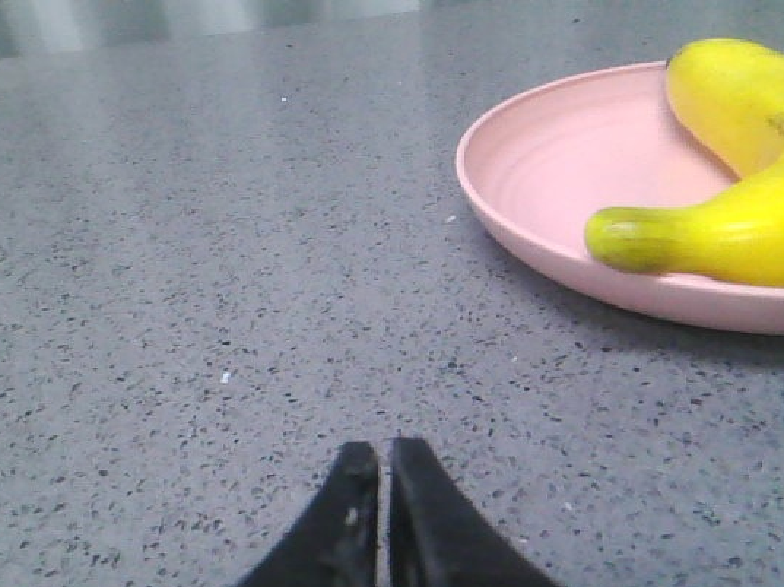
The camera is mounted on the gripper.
Input: gap between jaw tips and the banana?
Output: about 21.7cm
